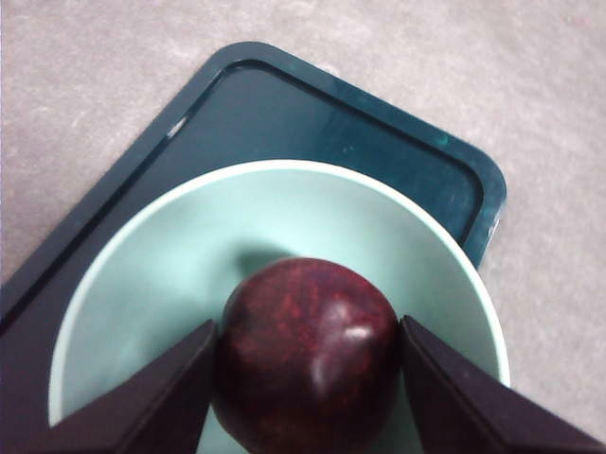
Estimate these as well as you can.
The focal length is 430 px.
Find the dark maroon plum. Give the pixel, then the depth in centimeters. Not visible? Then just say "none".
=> (308, 359), 10.0 cm
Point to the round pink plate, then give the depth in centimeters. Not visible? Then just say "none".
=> none
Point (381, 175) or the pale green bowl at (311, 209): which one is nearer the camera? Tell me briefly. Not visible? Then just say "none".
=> Closer: the pale green bowl at (311, 209)
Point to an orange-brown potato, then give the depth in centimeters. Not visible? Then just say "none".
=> none
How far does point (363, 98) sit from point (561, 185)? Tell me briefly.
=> Estimated: 11.0 cm.
